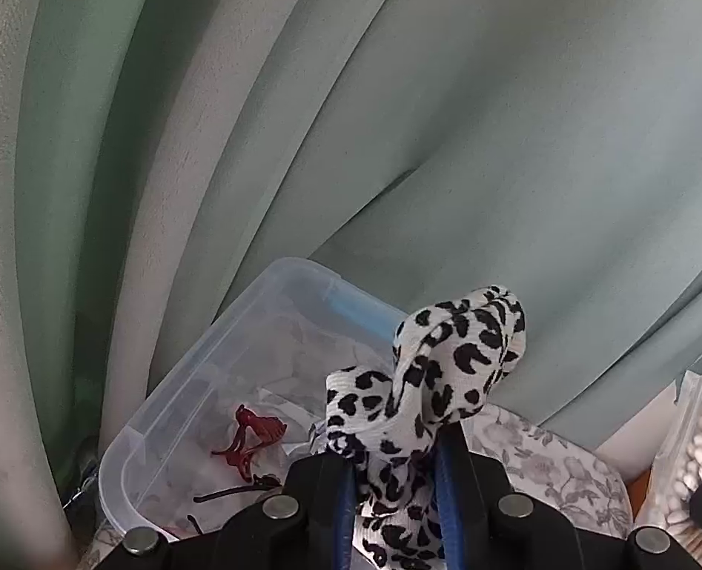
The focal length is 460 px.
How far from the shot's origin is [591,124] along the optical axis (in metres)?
0.379

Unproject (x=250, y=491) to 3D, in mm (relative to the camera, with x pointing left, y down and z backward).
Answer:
(94, 186, -379)

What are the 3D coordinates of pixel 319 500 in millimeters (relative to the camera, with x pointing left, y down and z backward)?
(7, 41, -80)

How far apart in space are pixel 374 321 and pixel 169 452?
0.228 metres

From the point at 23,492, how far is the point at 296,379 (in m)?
0.355

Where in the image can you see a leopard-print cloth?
[437, 380]

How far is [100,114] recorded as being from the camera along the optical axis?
0.241 metres

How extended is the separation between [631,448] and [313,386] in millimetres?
528

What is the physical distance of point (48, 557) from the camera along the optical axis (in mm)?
248

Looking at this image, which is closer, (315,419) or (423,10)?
(423,10)

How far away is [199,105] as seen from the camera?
9.61 inches

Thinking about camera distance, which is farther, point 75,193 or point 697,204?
point 697,204

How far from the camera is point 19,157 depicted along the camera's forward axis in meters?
0.208

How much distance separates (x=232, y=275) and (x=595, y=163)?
1.280 ft

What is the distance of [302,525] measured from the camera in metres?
0.074

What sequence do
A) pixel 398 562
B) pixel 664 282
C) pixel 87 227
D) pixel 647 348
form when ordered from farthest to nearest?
pixel 647 348, pixel 664 282, pixel 87 227, pixel 398 562

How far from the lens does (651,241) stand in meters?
0.418

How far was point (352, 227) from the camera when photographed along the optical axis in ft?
1.709

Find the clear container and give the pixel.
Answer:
[185,425]
